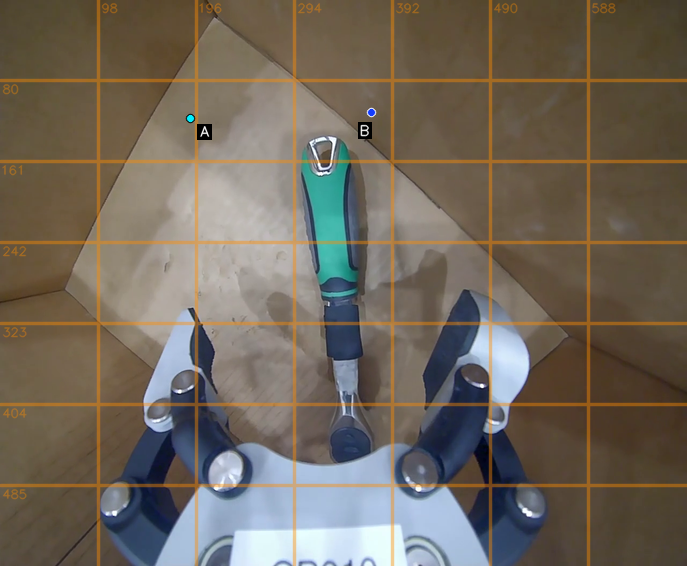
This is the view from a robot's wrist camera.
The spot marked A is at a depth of 154mm.
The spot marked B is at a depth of 114mm.
